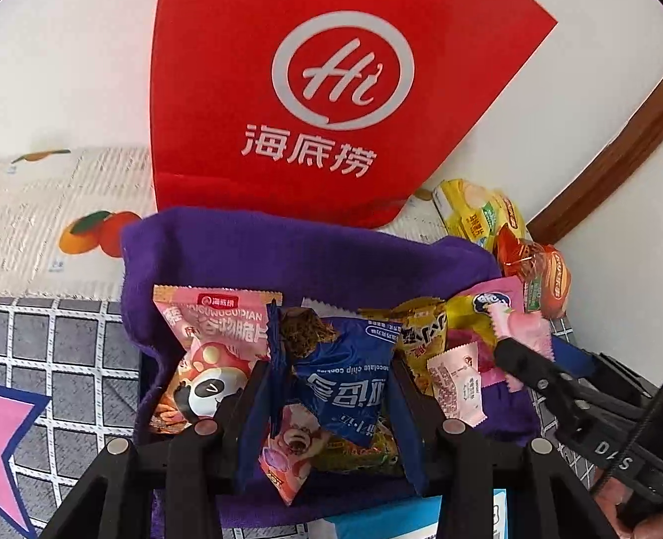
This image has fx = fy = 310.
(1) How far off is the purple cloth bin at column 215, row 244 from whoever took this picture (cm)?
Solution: 21.4 cm
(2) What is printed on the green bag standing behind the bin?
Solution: The bag is red, not green; it has "Hi" and 海底捞 printed on it.
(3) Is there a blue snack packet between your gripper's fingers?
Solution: Yes, there is.
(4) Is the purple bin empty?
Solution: No, it holds snacks.
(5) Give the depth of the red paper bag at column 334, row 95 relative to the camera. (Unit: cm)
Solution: 16.6 cm
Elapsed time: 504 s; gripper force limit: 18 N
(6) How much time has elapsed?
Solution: 504 s
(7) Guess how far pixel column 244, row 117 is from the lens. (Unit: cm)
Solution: 17.3 cm
